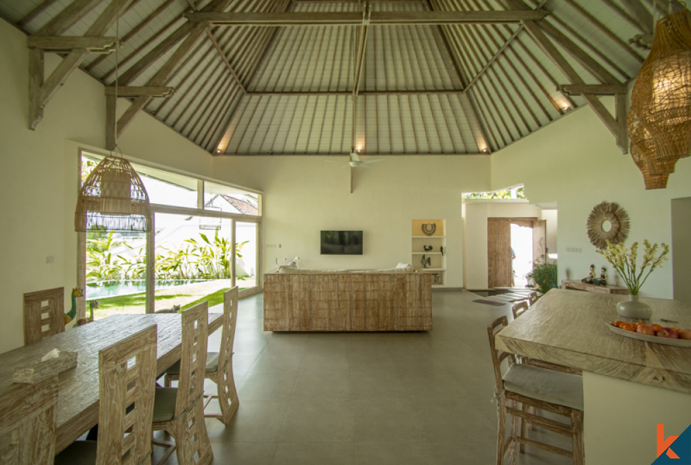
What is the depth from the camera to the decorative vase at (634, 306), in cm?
221.5
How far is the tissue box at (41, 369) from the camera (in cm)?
152.6
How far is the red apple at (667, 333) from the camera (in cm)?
174.3
